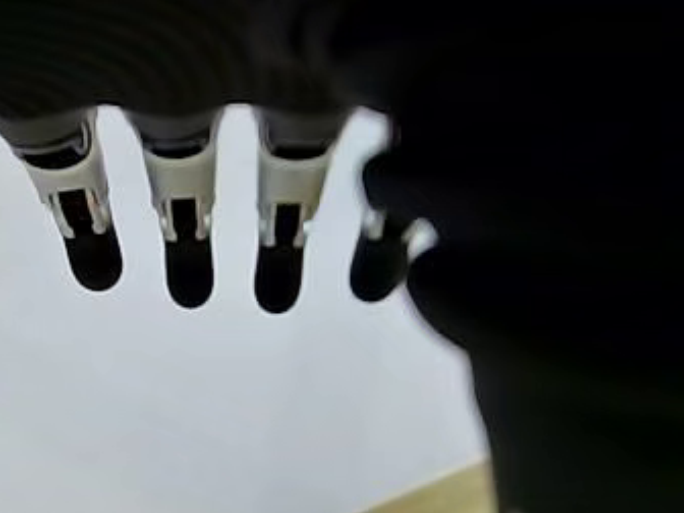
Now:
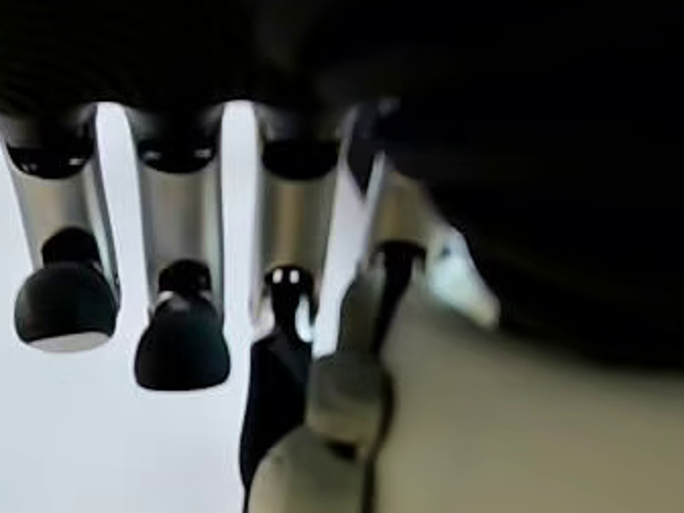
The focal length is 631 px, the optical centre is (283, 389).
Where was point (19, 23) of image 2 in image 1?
on the gripper
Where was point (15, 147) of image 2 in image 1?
on the gripper
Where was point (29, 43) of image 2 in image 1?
on the gripper
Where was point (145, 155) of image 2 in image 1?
on the gripper
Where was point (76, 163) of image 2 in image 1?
on the gripper
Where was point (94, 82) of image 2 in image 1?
on the gripper
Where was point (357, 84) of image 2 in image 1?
on the gripper
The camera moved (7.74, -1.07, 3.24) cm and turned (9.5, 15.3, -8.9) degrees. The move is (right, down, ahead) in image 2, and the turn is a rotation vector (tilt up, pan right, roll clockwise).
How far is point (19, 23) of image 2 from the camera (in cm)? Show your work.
Match in image 1: it moves with the camera, so can't triangulate
Depth by eye ≈ 6.8 cm
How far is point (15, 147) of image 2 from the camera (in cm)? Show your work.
Match in image 1: it moves with the camera, so can't triangulate
Depth by eye ≈ 11.2 cm
